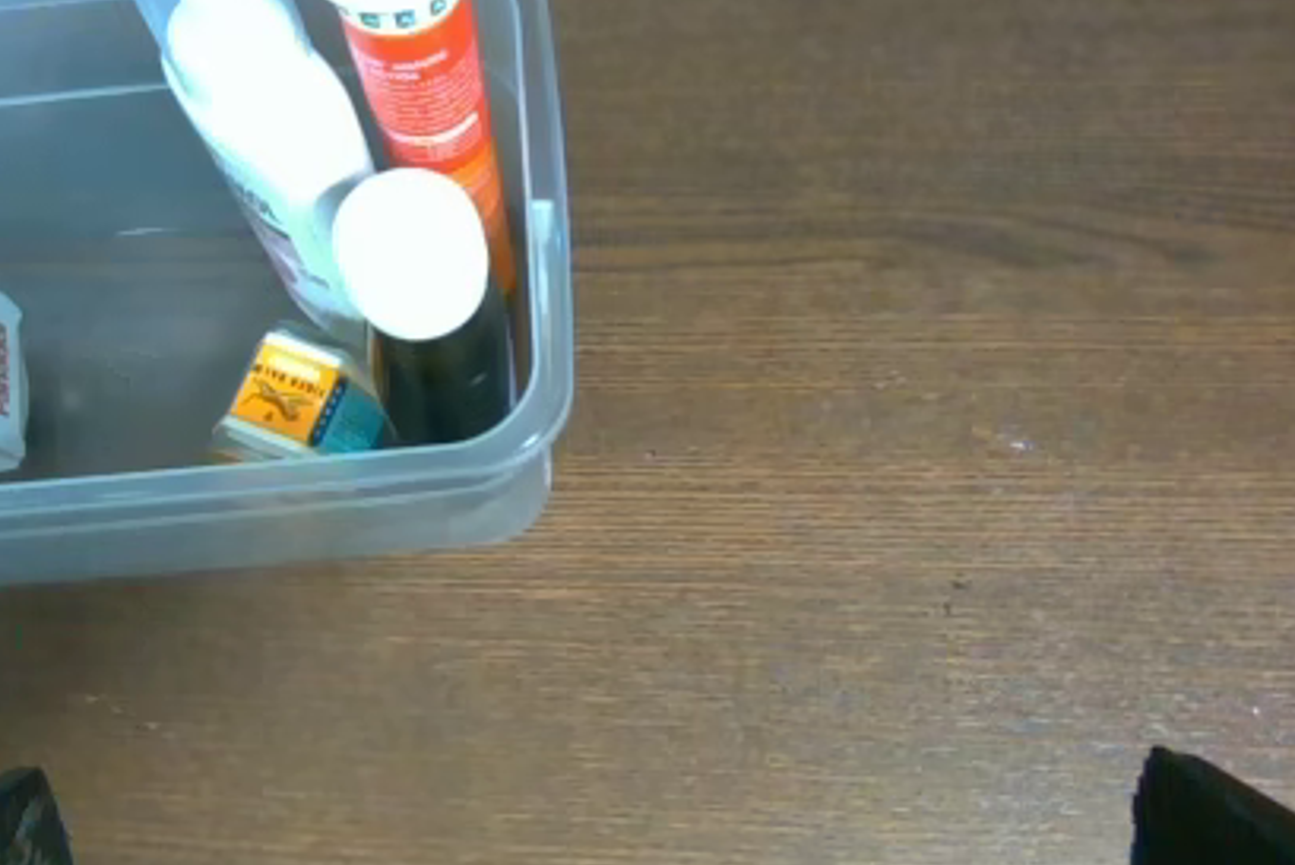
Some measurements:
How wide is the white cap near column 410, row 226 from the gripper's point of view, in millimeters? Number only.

30

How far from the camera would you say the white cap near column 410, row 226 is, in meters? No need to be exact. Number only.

0.21

